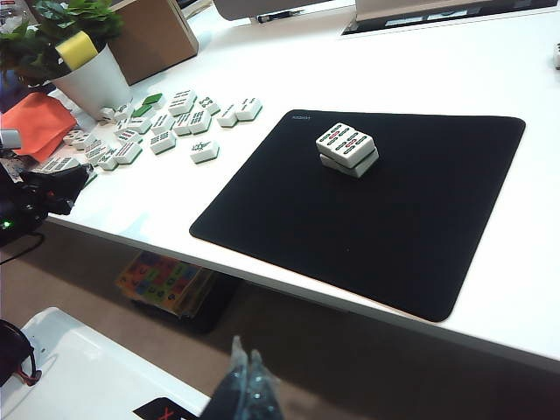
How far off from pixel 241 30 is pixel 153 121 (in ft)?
1.27

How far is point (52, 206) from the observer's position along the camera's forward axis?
0.49m

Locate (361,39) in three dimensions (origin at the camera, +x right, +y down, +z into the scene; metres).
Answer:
(0.150, -0.330, 0.780)

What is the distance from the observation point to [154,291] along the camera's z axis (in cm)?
129.1

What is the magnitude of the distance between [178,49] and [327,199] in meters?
0.76

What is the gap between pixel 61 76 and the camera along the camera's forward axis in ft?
2.99

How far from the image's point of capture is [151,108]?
90.2 cm

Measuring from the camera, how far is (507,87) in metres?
0.53

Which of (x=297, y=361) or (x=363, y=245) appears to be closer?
(x=363, y=245)

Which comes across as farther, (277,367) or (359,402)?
(277,367)

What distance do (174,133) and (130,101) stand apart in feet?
1.00

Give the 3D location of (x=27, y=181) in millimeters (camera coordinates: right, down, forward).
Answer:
(-323, -34, 502)

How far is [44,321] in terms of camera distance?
579 millimetres

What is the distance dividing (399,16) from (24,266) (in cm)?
212.0

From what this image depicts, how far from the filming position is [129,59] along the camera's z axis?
1055 mm

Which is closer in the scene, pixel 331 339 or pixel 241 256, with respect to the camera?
pixel 241 256

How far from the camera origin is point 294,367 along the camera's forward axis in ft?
3.77
